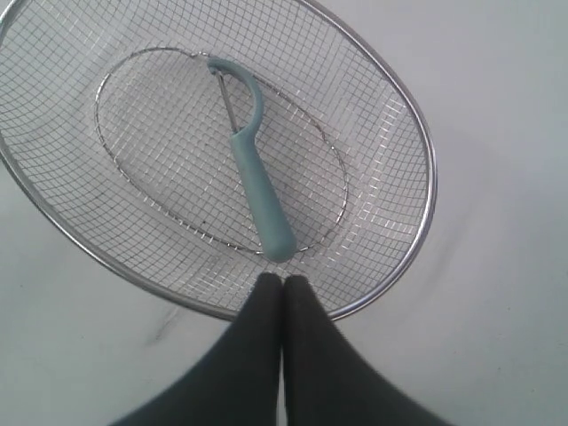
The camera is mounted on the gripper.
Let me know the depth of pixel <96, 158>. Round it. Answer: 35 cm
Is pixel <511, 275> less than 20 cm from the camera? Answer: no
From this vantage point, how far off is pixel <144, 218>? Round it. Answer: 34 cm
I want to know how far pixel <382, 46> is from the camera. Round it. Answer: 36 cm
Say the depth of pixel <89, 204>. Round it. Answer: 34 cm
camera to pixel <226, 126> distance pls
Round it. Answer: 35 cm
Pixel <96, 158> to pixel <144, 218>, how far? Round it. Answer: 6 cm
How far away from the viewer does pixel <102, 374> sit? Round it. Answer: 32 cm
